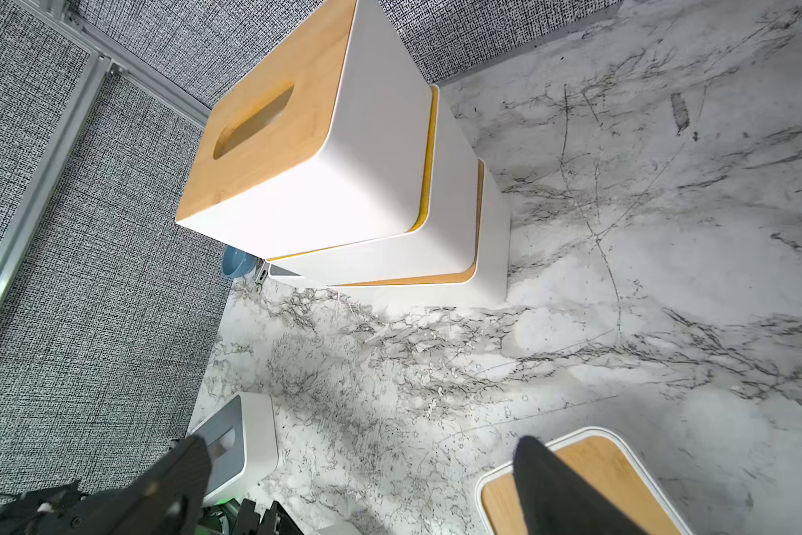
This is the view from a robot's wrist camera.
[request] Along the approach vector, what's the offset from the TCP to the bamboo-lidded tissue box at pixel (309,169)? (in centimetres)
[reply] Around 11.9 cm.
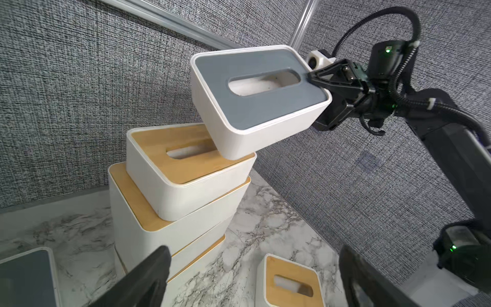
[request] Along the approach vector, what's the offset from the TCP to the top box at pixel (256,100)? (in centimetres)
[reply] Around 15.2 cm.
